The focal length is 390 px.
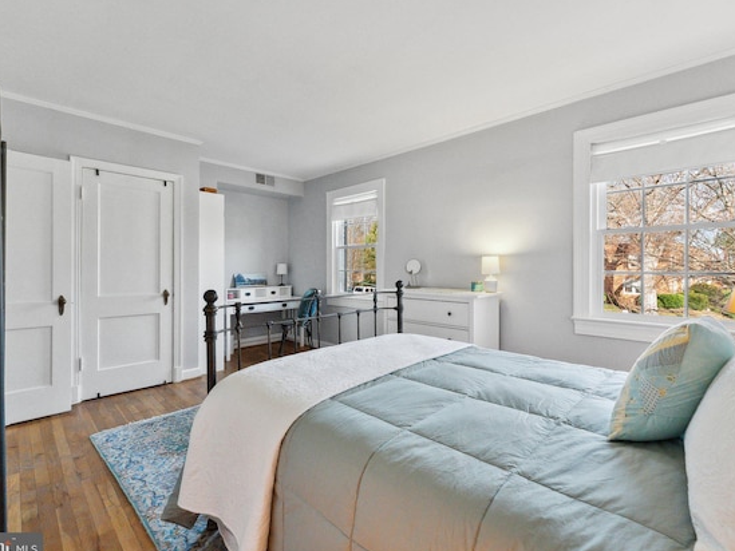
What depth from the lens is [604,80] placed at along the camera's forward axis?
8.89ft

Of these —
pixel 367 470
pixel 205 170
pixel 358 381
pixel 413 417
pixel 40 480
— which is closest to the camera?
pixel 367 470

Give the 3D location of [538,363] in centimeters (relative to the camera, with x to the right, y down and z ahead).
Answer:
(81, 42, 181)

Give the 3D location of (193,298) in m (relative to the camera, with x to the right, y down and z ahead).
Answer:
(-1.78, 0.24, 4.03)

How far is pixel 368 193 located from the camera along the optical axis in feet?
15.6

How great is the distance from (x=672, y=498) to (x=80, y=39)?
327cm

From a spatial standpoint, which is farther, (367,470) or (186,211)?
(186,211)

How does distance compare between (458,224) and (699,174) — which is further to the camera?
(458,224)

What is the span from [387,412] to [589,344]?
7.83 ft

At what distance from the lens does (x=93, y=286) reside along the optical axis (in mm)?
3412

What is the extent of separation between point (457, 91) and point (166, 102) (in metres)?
2.26

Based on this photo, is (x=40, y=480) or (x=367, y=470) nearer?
(x=367, y=470)

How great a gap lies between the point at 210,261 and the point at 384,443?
3.72 meters

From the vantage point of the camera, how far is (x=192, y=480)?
1485 mm

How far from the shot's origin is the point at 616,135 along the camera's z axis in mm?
2792

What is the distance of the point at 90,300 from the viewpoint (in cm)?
340

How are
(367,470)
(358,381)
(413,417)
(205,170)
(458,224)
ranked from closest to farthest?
(367,470) → (413,417) → (358,381) → (458,224) → (205,170)

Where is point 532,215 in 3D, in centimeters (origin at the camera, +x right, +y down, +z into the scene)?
(142, -51, 328)

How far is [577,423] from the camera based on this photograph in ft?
3.74

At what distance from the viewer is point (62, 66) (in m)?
2.59

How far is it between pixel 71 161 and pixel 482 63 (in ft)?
10.9

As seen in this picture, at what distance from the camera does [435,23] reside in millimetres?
2091

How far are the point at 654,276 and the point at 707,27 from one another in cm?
156
